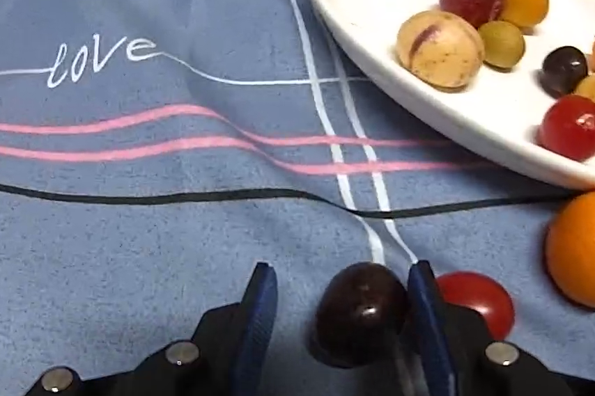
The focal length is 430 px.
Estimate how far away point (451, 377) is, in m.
0.073
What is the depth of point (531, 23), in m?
0.246
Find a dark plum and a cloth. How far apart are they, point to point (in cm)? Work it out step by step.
Dark plum: at (360, 323), depth ≈ 11.0 cm
Cloth: at (63, 252), depth ≈ 12.1 cm
Offset in the image plane ≈ 10.0 cm
Depth offset = 12.1 - 11.0 = 1.1 cm
Distance = sqrt(offset in the image plane^2 + depth offset^2) = sqrt(10.0^2 + 1.1^2) = 10.1 cm
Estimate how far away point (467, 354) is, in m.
0.080
